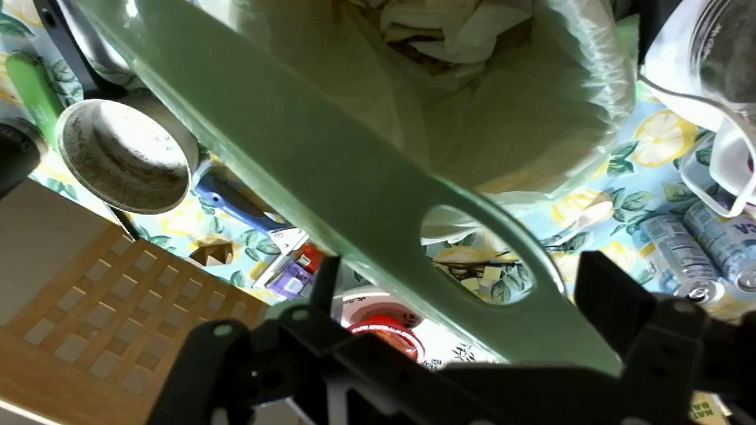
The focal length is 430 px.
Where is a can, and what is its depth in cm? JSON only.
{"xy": [683, 270], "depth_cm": 49.2}
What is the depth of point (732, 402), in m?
0.11
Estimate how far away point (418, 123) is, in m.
0.38
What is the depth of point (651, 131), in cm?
49.2
